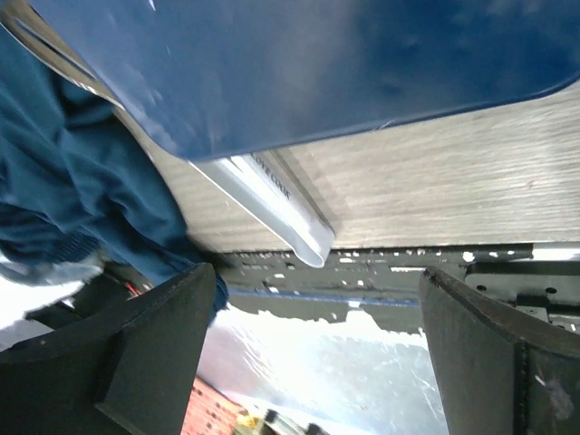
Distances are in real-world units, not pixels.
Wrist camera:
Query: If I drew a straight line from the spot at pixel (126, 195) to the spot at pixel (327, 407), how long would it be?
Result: 49.7 centimeters
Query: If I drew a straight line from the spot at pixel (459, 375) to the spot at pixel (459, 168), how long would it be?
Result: 12.8 centimeters
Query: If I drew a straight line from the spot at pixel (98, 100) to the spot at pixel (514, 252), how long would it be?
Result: 29.7 centimeters
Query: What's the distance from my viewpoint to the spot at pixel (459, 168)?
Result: 20.0 centimeters
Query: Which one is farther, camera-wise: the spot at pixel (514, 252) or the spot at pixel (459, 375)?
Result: the spot at pixel (514, 252)
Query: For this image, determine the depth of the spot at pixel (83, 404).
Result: 7.1 centimeters
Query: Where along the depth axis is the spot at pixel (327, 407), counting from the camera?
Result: 65.3 centimeters
